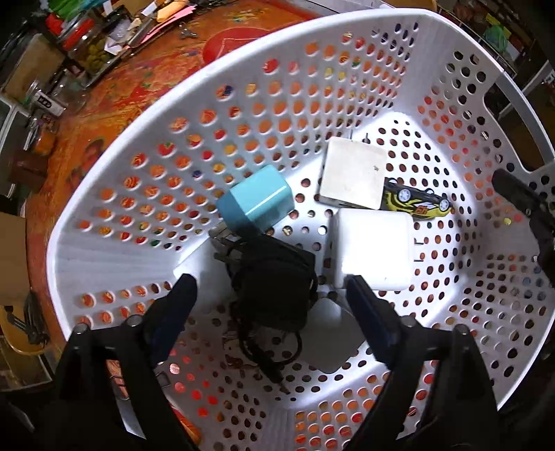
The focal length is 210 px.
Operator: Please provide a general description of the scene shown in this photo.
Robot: A white basket rests on an orange-brown patterned surface and holds several charger-like blocks, including white, teal and black ones. Dark gripper fingers reach in from the lower edge, and assorted items are visible in the background at the upper left.
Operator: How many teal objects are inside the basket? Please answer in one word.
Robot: One
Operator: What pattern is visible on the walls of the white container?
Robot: The walls are covered with rows of small round holes.
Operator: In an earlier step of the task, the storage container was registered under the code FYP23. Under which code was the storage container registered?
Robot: The code FYP23
Operator: distance from camera to the black power adapter at (x=274, y=280)?
Robot: 13.3 cm
